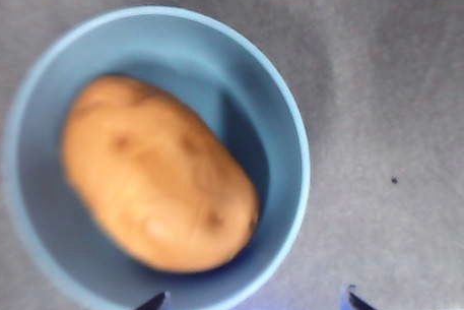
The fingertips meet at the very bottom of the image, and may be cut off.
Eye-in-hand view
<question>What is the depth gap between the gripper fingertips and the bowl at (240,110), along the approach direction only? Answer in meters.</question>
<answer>approx. 0.107 m</answer>
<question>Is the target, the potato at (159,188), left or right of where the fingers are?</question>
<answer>left</answer>
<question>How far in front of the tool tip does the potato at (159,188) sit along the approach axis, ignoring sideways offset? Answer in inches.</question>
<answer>approx. 2.1 in</answer>
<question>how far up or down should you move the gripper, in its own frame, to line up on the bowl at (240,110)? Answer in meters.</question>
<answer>up by 0.040 m</answer>
